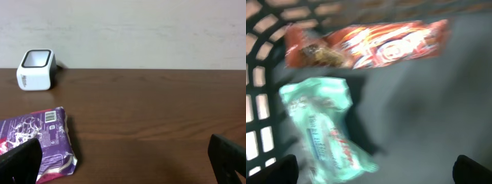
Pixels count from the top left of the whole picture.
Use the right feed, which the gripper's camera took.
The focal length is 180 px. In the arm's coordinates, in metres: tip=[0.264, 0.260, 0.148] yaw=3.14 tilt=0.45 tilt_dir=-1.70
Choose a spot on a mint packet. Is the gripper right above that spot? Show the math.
Mint packet: pixel (326, 129)
Going straight down, the gripper lands at: (367, 127)
Error right in the picture ≈ -0.038 m
Error up in the picture ≈ 0.007 m
Picture right, in the arm's axes = (cos(yaw), sin(yaw)) = (cos(3.14), sin(3.14)) = (-1.000, 0.002)
Picture up, in the arm's axes = (-sin(yaw), cos(yaw)) = (-0.002, -1.000)
Move = error right · picture right + error up · picture up = -0.038 · (-1.000, 0.002) + 0.007 · (-0.002, -1.000) = (0.038, -0.007) m
Target = tip + move = (0.264, 0.260) + (0.038, -0.007) = (0.302, 0.253) m
Length of the move = √(0.038² + (-0.007)²) = 0.039 m
Lined up (within 0.02 m)? 0.039 ≥ 0.02, so no
